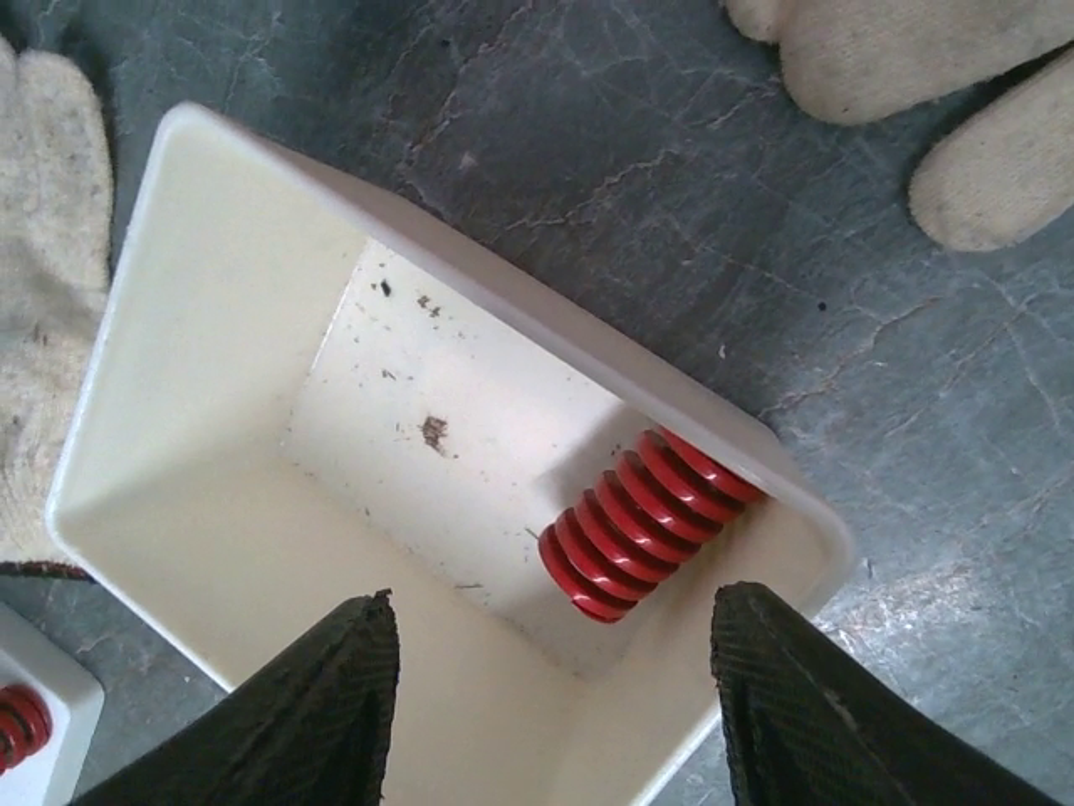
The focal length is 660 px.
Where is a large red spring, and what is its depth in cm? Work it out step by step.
Location: (655, 507)
Endpoints: (604, 474), (680, 563)
Size in the image = sqrt((680 - 604)**2 + (563 - 474)**2) = 117 px
Actual size ~ 2.7 cm
Distance = focal length * actual size / size in the image = 660 * 2.7 / 117 = 15.2 cm
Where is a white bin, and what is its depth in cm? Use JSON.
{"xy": [338, 403], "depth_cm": 20.6}
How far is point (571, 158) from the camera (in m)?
0.172
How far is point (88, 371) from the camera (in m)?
0.142
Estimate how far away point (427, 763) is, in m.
0.157
